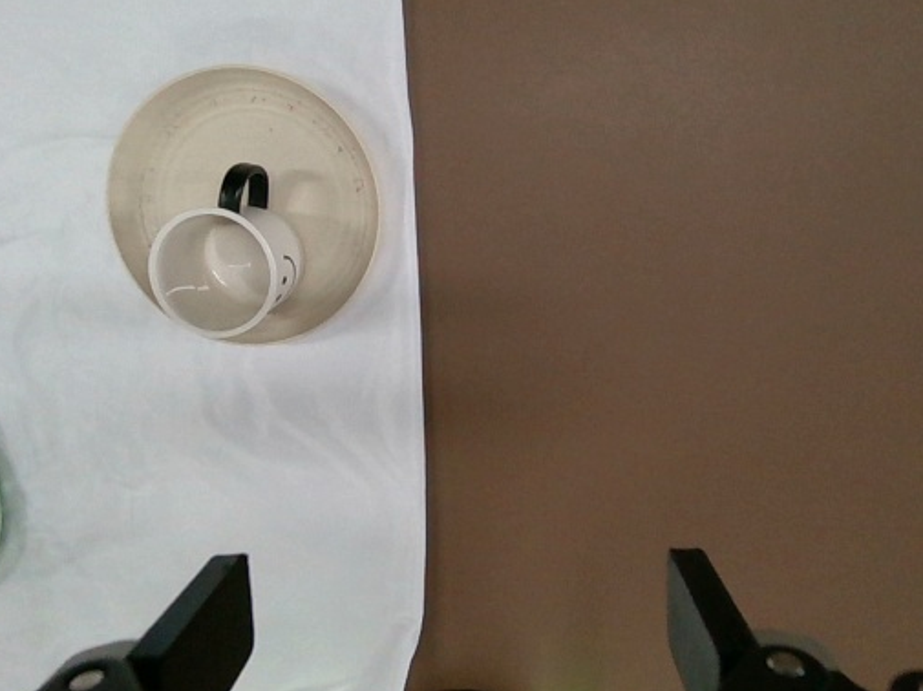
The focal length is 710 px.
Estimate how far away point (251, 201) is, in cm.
57.2
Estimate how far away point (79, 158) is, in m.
0.59
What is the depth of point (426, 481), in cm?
63.8
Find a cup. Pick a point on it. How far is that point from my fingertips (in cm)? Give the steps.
Where the fingertips would meet: pixel (460, 563), depth ≈ 16.4 cm
Cup: pixel (229, 262), depth ≈ 59.8 cm
Forward = object depth - fingertip depth = 59.8 - 16.4 = 43.4 cm
Right of the fingertips ≈ -22.4 cm
Down from the fingertips ≈ -9.7 cm
Total distance = √(forward² + right² + down²) = √(43.4² + (-22.4)² + (-9.7)²) = 49.8 cm
